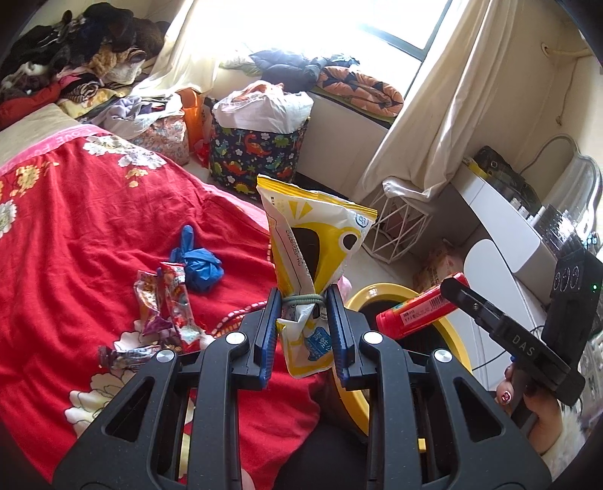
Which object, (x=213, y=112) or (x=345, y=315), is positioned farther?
(x=213, y=112)

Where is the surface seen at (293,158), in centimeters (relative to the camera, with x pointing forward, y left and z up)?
(121.1, 4.2, 44.3)

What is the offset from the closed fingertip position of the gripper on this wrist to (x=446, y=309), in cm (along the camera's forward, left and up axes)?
(3.8, -12.8, -2.6)

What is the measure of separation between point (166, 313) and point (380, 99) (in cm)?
143.9

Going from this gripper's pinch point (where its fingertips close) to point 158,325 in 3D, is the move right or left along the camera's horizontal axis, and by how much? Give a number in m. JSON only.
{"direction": "left", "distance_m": 0.130}

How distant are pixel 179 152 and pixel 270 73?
0.749 meters

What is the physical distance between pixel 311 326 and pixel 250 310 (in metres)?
0.162

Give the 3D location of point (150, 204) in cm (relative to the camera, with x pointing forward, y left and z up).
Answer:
(29.1, 22.4, 5.4)

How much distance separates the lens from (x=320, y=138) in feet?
4.441

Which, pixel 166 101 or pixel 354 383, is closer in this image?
pixel 354 383

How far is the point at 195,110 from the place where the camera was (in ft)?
3.988

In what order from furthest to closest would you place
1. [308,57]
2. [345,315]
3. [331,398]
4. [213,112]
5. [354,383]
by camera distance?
[308,57] → [213,112] → [331,398] → [345,315] → [354,383]

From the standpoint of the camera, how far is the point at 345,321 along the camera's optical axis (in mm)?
88

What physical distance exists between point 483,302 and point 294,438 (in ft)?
0.701

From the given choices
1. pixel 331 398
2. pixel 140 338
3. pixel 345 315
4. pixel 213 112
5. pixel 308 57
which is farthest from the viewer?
pixel 308 57

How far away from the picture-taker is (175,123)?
1.096 meters

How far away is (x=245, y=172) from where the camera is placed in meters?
1.154

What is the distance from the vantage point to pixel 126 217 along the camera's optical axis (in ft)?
0.844

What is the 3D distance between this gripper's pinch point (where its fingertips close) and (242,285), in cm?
16.8

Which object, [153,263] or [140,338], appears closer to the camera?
[140,338]

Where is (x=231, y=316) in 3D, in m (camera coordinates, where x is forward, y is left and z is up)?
(0.230, 0.074, -0.081)

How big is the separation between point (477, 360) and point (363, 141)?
1.268 metres

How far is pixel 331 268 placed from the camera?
117mm

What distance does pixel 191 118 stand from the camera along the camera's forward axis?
4.031 ft

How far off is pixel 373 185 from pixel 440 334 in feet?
3.411

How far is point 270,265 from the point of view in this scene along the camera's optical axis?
304 millimetres

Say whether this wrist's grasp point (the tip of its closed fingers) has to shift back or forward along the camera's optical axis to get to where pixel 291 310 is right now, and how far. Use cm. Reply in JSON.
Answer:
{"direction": "back", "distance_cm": 1.9}
